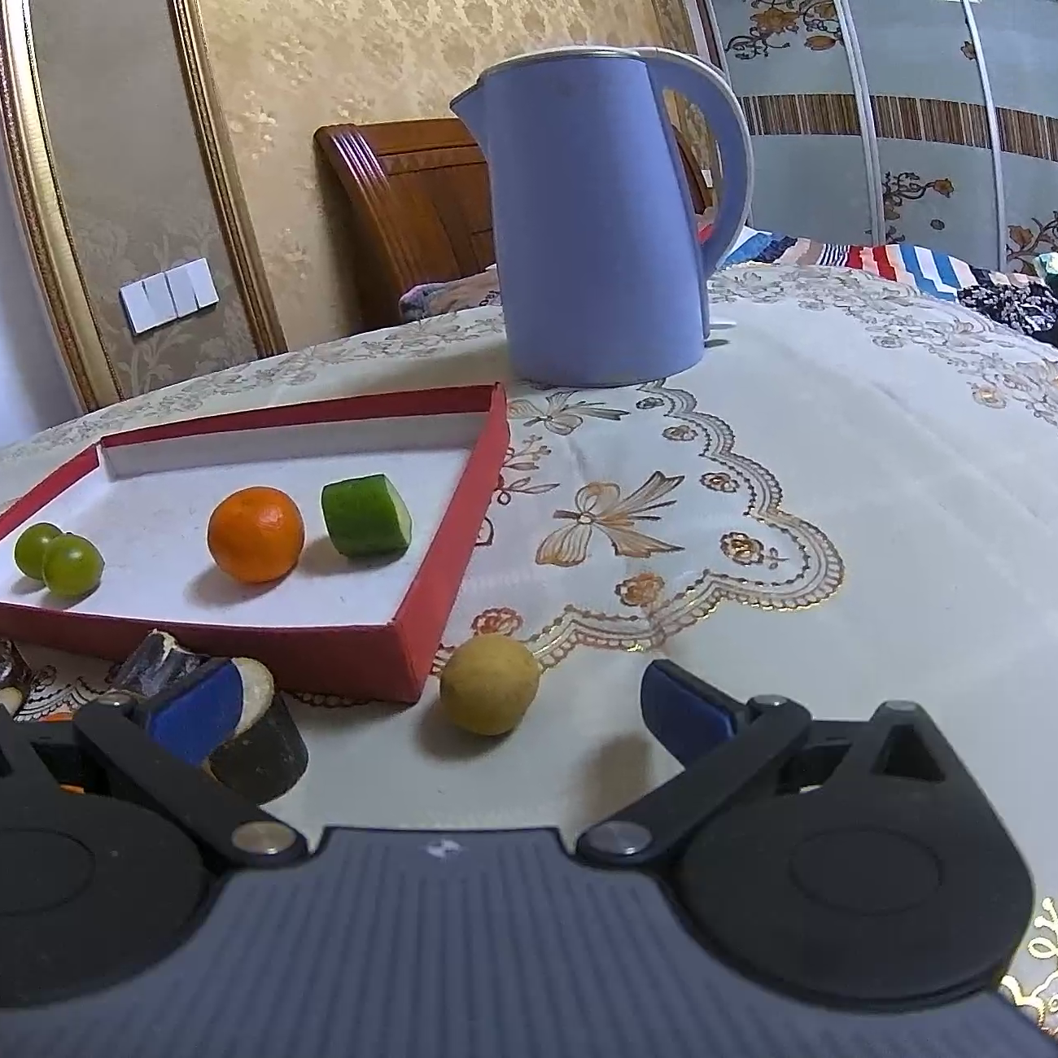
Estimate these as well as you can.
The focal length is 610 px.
Query: From the camera's angle, does the blue kettle at (x=601, y=220) head right if it's pushed away from the green cucumber chunk at (x=367, y=515)?
Result: yes
Query: If the green cucumber chunk at (x=367, y=515) had to be moved to sit on the centre marker, should it go right or left?
Result: right
Query: Pulled directly away from the camera, would the dark cut chunk at (x=260, y=733) lead the way ahead of the green cucumber chunk at (x=367, y=515)?
Result: no
Query: In 'the blue kettle at (x=601, y=220) is ___ the camera than the dark cut chunk at (x=260, y=733)', which phrase, closer to or farther from, would make the sentence right?
Result: farther from
